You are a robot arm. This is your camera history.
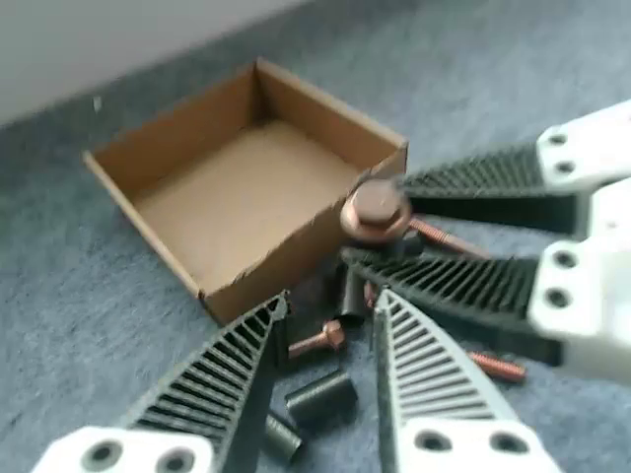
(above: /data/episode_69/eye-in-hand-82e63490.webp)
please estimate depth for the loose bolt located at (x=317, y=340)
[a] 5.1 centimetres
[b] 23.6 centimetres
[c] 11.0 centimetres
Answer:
[b]
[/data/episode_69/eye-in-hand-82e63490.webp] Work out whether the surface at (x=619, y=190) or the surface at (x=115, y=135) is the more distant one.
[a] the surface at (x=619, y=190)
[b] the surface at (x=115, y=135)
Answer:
[b]
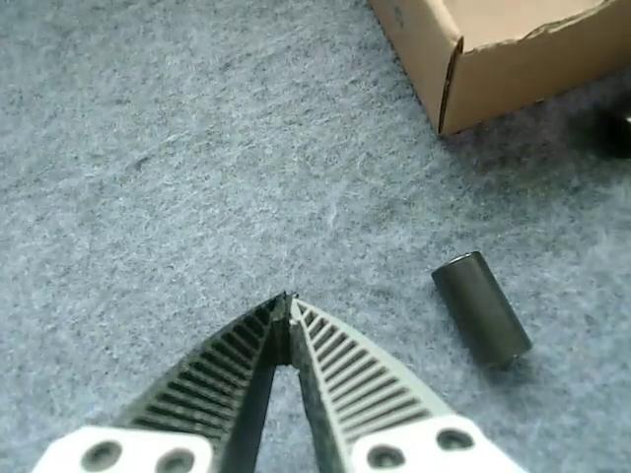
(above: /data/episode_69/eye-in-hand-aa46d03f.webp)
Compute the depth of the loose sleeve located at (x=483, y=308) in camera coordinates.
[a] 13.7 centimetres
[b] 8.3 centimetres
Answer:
[a]
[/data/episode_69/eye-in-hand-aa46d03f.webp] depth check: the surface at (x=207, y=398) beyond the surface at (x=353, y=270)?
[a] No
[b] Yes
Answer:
[a]
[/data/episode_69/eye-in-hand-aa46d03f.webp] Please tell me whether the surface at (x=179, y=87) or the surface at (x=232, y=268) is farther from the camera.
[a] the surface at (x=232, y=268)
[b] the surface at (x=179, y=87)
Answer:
[b]
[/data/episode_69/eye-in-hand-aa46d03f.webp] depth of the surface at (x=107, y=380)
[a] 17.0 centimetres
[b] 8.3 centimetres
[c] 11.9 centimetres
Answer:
[a]
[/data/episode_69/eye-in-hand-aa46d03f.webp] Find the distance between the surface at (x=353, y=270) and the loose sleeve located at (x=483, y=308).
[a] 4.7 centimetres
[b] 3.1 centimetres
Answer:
[a]
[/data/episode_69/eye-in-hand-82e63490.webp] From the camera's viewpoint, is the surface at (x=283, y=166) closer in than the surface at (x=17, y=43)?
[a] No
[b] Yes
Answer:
[b]
